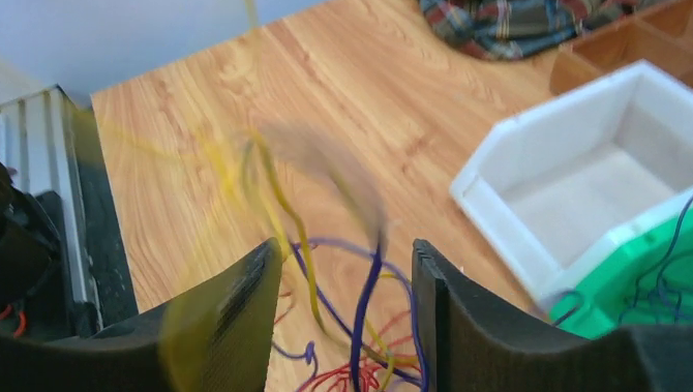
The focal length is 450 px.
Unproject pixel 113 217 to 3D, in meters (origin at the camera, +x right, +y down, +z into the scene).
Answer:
(-0.234, 0.022, 0.457)

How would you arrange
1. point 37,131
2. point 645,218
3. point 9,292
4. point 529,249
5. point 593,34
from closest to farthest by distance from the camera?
point 645,218
point 529,249
point 9,292
point 593,34
point 37,131

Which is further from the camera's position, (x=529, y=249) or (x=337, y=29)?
(x=337, y=29)

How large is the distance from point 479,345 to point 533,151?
320 millimetres

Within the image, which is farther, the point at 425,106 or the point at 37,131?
the point at 37,131

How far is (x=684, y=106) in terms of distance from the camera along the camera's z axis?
1.029 feet

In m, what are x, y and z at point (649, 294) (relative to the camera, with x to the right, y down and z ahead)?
(0.207, 0.067, 0.293)

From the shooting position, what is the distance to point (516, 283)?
328 mm

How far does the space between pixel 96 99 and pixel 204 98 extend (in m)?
0.15

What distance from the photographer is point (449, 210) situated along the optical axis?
0.38 m

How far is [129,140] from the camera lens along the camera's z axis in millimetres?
507

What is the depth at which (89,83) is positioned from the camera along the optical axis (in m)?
0.61

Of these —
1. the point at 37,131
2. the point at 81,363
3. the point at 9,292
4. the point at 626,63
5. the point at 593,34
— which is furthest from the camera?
the point at 37,131

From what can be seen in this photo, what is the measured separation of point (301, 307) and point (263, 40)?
39.4cm

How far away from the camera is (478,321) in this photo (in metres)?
0.08

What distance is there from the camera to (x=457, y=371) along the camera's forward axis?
0.07 meters

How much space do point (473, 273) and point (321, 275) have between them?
0.12 meters

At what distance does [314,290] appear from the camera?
35.1 centimetres

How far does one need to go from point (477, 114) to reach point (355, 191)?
0.15 m

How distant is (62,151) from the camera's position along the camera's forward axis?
0.51 metres

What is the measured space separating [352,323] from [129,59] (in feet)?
1.64

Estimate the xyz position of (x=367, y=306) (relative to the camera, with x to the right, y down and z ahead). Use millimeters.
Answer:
(16, 83, 336)

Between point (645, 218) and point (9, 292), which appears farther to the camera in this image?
point (9, 292)
